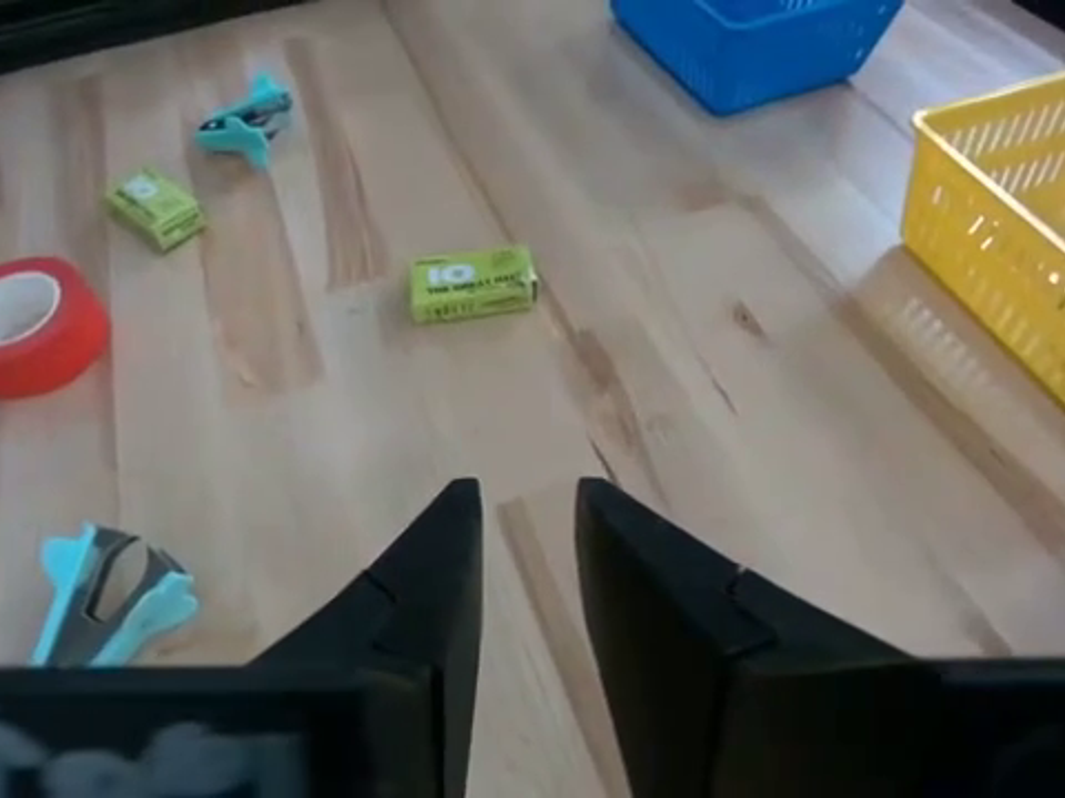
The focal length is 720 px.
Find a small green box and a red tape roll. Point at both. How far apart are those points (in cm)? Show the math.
Small green box: pixel (467, 284), depth ≈ 30.5 cm
Red tape roll: pixel (23, 322), depth ≈ 31.1 cm
Difference in the image plane ≈ 19.3 cm
Depth difference = 31.1 - 30.5 = 0.6 cm
Straight-line distance = sqrt(difference in the image plane^2 + depth difference^2) = sqrt(19.3^2 + 0.6^2) = 19.3 cm
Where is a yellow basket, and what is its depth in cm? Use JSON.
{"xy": [1048, 189], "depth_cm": 32.2}
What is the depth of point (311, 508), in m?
0.262
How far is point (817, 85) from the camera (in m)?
0.384
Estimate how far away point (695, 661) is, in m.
0.067
